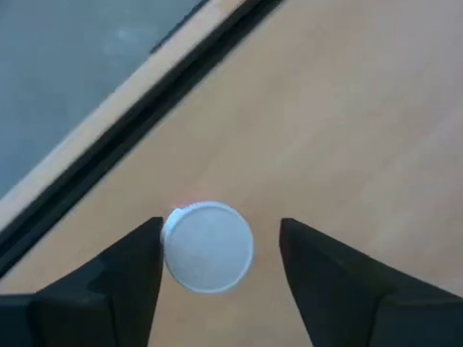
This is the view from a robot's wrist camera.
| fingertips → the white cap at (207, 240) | 2.0cm |
